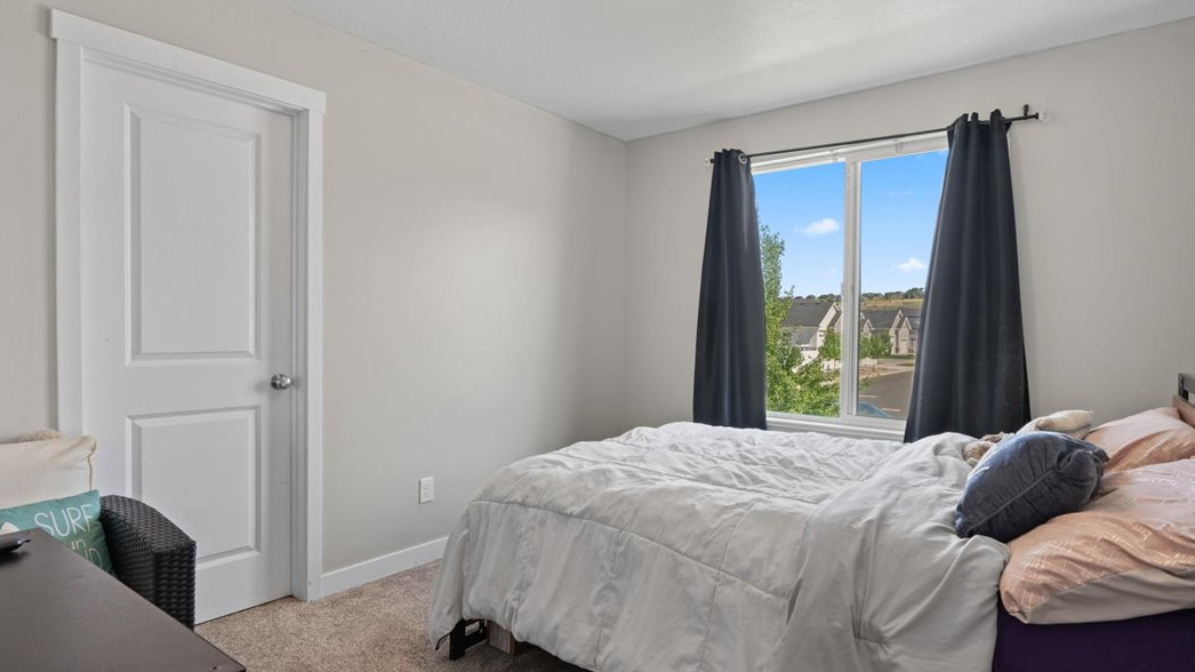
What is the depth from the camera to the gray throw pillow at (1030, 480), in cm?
149.1
